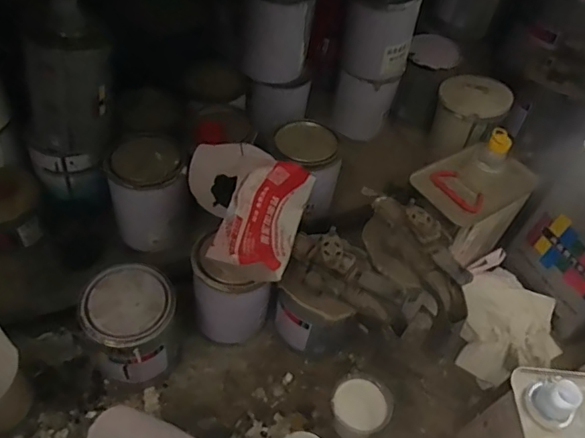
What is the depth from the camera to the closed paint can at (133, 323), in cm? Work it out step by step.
Edges: (127, 263), (127, 384)
Physical size across the view ≈ 14.9 cm
Apparent size = 384 − 263 = 121 px
Focal length ≈ 510 px
Depth = focal length × physical size ÷ apparent size = 510 × 14.9 ÷ 121 = 62.8 cm
